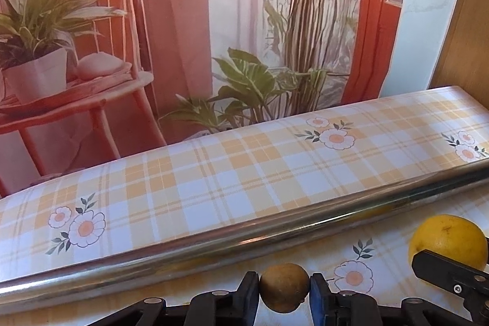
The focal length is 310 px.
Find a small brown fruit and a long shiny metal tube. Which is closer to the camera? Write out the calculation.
Small brown fruit: pixel (285, 287), depth ≈ 13.7 cm
Long shiny metal tube: pixel (267, 241), depth ≈ 21.5 cm
Comparison: 13.7 < 21.5
Answer: small brown fruit
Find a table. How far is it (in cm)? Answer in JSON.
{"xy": [206, 183], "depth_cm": 27.9}
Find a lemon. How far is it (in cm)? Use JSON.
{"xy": [448, 241], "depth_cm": 18.2}
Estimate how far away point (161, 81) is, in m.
0.51
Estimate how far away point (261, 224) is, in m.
0.22
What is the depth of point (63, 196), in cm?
25.7
